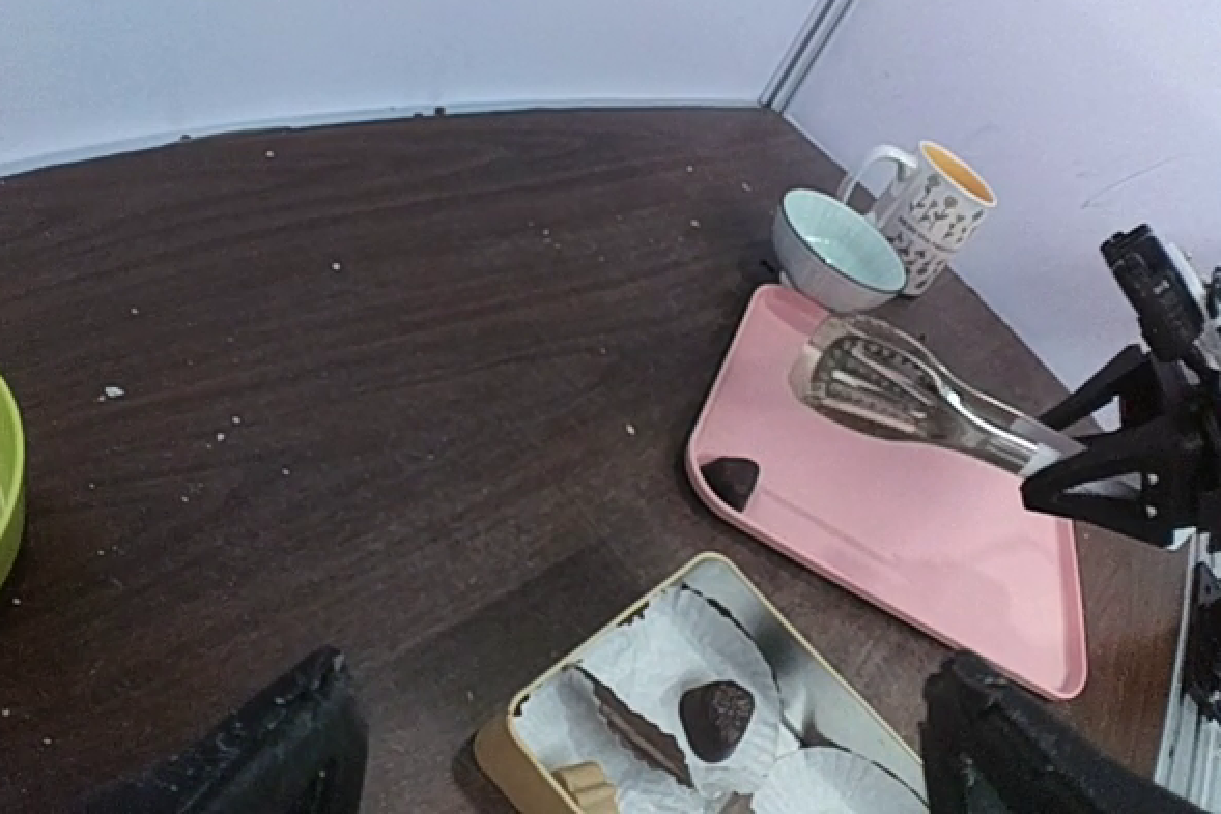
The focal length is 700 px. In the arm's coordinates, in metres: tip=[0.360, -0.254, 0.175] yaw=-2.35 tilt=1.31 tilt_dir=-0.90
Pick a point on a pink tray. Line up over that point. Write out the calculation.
Pink tray: pixel (921, 529)
Going straight down, the gripper lands: below the image
Offset right in the image ≈ 0.254 m
Offset up in the image ≈ 0.187 m
Image right, in the arm's axes = (cos(yaw), sin(yaw)) = (cos(-2.35), sin(-2.35)) = (-0.703, -0.711)
Image up, in the arm's axes = (-sin(yaw), cos(yaw)) = (0.711, -0.703)
Move = offset right × image right + offset up × image up = 0.254 × (-0.703, -0.711) + 0.187 × (0.711, -0.703) = (-0.046, -0.312) m
New position = tip + move = (0.360, -0.254) + (-0.046, -0.312) = (0.314, -0.566) m
Distance to move = √((-0.046)² + (-0.312)²) = 0.315 m
Lined up before the move (within 0.02 m)? 0.315 ≥ 0.02, so no
